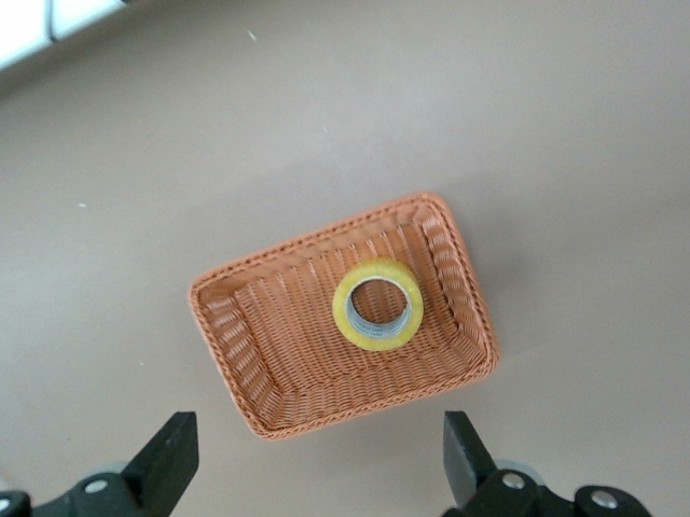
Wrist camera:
[request] hmm, the tape... left of my hand or right?
[reply] Right.
